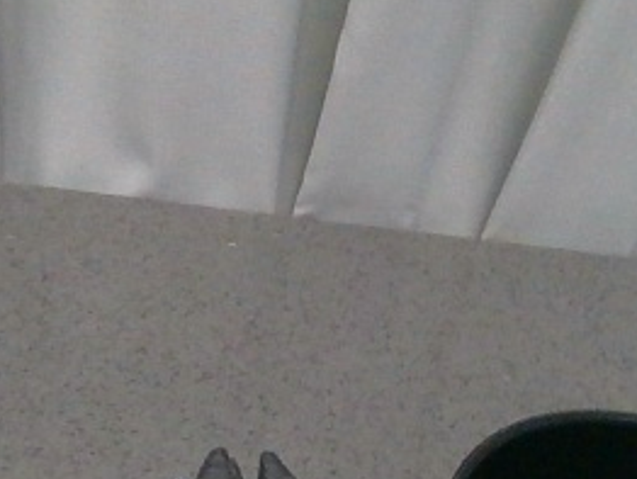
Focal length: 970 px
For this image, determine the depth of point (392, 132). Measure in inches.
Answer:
roughly 24.5 in
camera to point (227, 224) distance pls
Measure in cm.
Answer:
roughly 63.4 cm
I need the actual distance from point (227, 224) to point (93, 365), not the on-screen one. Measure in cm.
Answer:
roughly 16.9 cm
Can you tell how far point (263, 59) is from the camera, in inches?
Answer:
roughly 23.2 in
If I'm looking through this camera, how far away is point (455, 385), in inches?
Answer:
roughly 21.2 in
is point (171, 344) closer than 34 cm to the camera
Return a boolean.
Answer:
false
